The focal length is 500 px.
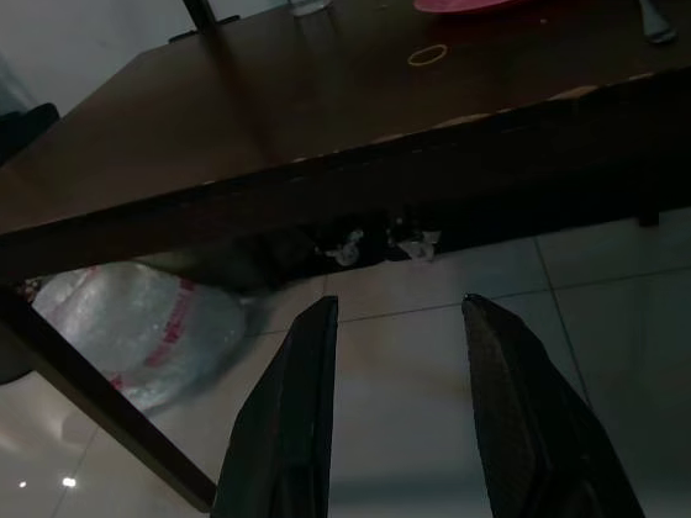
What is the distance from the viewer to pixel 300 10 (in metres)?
0.771

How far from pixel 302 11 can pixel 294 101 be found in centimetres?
37.5

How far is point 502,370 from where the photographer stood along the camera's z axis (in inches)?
3.27

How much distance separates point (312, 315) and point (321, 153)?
28.3cm

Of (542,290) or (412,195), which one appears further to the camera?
(542,290)

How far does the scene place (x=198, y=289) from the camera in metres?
1.307

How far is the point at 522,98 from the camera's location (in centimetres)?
32.6

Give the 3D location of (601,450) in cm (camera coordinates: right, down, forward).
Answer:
(3.6, 2.7, 7.1)

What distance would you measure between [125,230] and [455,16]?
1.269 ft

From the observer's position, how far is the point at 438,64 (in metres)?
0.424

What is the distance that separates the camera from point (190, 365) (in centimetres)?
126.4

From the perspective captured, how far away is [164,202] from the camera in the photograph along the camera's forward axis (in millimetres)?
418

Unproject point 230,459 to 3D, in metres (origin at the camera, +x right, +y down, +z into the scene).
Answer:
(-0.017, 0.030, 0.076)

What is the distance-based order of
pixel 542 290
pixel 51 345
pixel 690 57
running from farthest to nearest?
pixel 542 290 > pixel 51 345 > pixel 690 57

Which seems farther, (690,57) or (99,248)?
(99,248)

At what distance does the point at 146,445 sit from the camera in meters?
0.821

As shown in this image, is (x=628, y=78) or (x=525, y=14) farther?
(x=525, y=14)

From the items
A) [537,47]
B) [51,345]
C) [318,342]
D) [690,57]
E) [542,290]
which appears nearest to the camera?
[318,342]

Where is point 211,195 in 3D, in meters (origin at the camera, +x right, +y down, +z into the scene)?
(-0.108, -0.051, 0.403)

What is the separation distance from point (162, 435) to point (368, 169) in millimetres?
703

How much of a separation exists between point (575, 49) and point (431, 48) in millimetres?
144

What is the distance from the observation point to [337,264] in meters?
1.449
